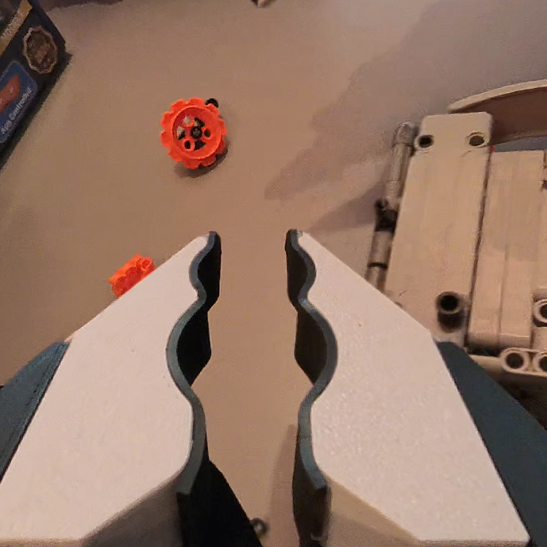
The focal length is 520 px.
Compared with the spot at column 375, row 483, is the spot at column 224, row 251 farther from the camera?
Yes.

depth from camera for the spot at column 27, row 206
34.2 cm.

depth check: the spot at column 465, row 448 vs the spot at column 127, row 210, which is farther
The spot at column 127, row 210.

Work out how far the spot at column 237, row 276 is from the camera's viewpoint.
28.4 cm.

